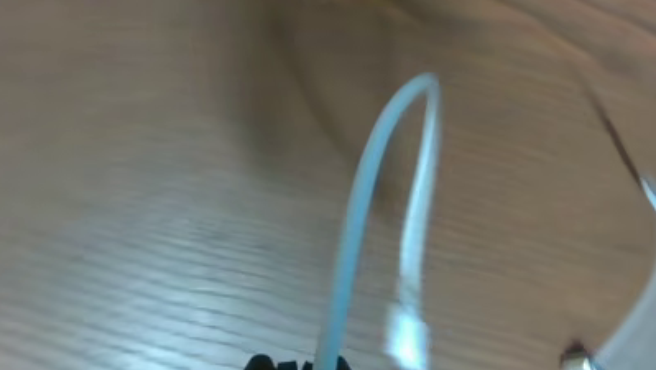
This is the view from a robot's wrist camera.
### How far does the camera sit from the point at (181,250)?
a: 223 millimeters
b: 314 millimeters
a

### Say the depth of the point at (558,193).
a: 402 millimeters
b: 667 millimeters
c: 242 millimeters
c

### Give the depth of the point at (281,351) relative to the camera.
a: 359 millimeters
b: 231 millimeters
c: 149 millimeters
b

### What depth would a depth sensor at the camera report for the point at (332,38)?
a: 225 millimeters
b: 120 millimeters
a

